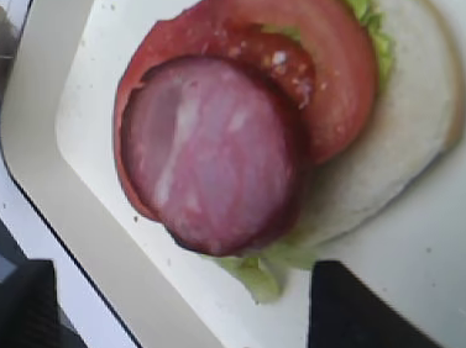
What is the Euclidean distance from the gripper fingertips to the tray at x=444, y=252 in centimetres? 8 centimetres
